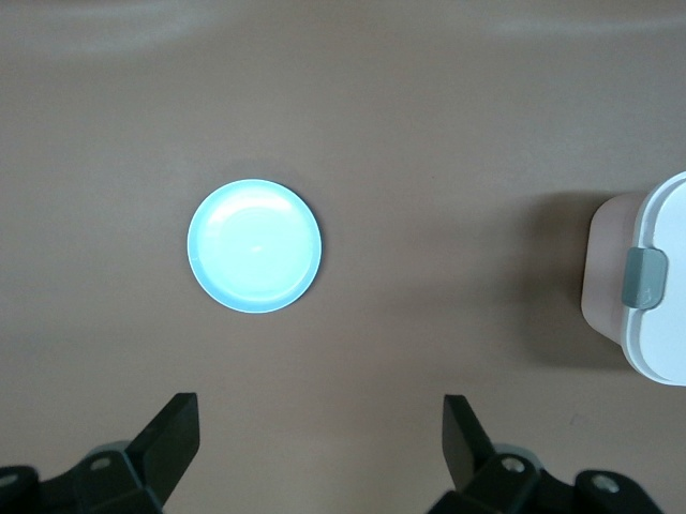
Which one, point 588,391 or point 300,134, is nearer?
point 300,134

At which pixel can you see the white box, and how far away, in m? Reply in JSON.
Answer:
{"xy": [656, 283], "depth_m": 0.438}

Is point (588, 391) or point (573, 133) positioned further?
point (588, 391)

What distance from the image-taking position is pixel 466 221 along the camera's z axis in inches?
23.08

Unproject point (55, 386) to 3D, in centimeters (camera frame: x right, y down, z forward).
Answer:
(-43.8, 18.7, 61.9)

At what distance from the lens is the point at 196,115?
0.570 m

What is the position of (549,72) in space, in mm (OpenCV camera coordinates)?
(276, -258, 561)

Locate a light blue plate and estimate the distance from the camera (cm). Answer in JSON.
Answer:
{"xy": [254, 244], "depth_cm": 58.7}

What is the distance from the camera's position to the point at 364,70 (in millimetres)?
562

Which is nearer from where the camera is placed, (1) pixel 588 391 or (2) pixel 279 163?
(2) pixel 279 163

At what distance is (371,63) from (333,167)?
5.83 inches

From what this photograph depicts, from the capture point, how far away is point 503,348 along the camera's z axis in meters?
0.609

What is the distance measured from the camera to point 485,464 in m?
0.110

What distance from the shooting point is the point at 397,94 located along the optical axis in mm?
565

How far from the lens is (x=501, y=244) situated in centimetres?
59.0

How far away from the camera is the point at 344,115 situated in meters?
0.569

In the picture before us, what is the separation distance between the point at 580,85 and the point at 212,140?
0.510 meters

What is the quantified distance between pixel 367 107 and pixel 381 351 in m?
0.347

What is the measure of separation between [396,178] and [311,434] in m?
0.400
